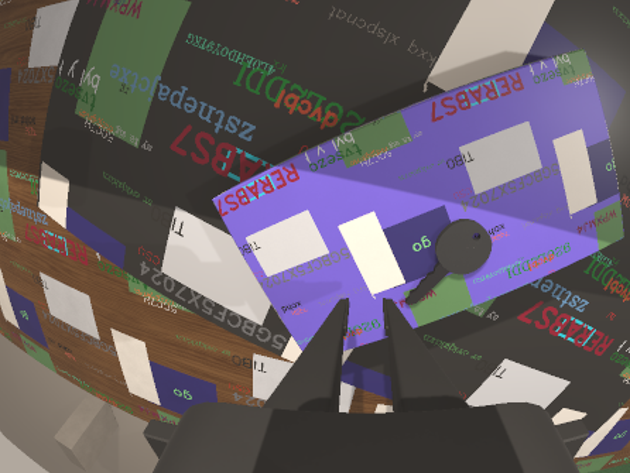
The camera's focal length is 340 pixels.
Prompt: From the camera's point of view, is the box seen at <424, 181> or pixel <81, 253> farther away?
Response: pixel <81, 253>

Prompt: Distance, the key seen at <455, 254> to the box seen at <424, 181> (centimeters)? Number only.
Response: 3.8

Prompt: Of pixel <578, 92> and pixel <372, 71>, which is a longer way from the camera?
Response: pixel <372, 71>

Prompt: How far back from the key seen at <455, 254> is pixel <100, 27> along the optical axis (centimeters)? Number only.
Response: 3.1

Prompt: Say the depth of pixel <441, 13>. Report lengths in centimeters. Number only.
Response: 14.4

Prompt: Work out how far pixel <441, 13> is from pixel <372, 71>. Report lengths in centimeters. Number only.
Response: 5.1

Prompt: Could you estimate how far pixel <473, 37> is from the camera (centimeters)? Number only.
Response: 14.5

